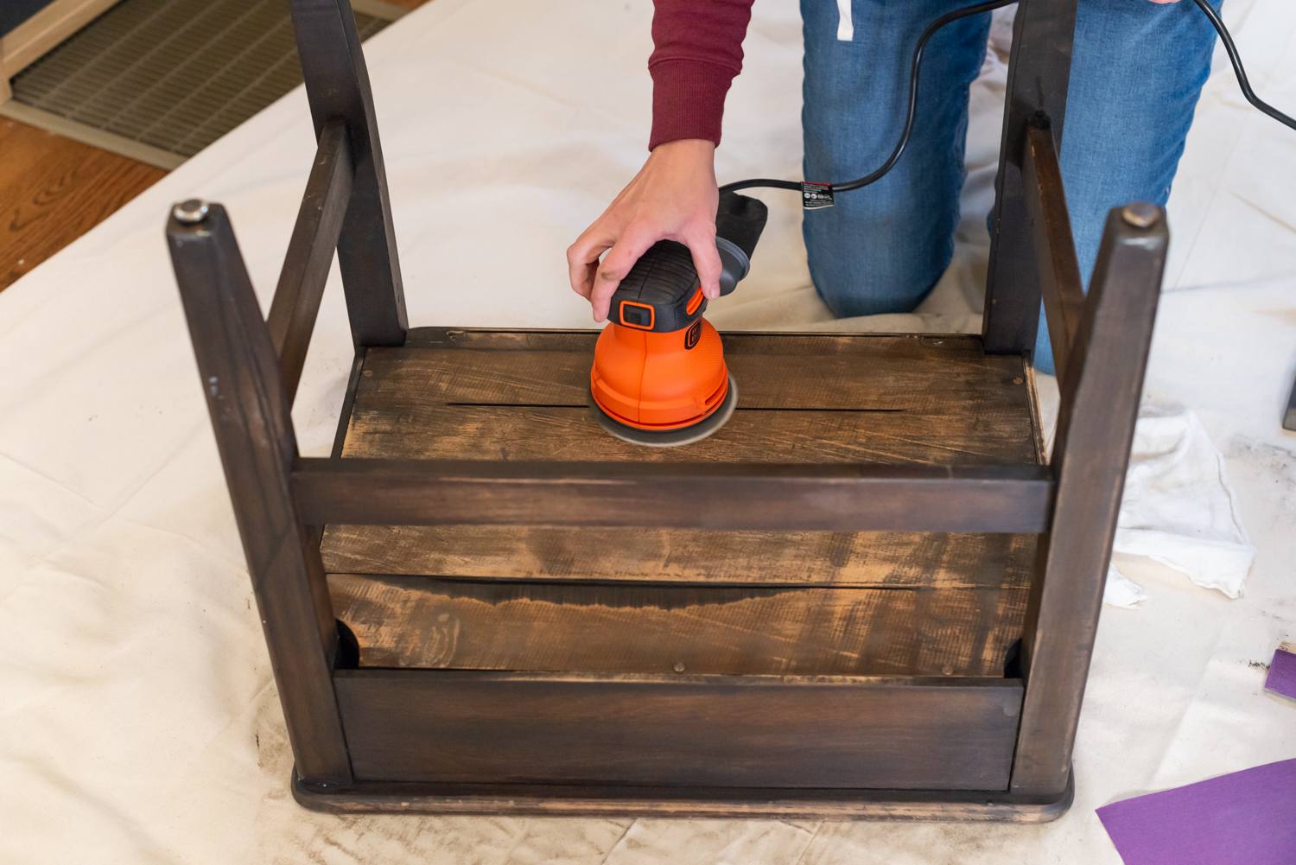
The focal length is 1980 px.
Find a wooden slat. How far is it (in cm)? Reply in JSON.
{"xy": [671, 496], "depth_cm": 137.6}
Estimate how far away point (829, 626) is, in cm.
154.2
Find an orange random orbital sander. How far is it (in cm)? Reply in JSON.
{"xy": [670, 340], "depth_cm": 160.7}
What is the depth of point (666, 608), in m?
1.562
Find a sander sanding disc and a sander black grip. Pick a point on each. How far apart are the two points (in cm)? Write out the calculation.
Sander sanding disc: at (673, 434), depth ≈ 165.0 cm
Sander black grip: at (676, 272), depth ≈ 156.7 cm
Offset in the image plane ≈ 12.7 cm
Depth offset = 165.0 - 156.7 = 8.3 cm
Distance = sqrt(offset in the image plane^2 + depth offset^2) = sqrt(12.7^2 + 8.3^2) = 15.2 cm
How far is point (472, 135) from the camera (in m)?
2.371
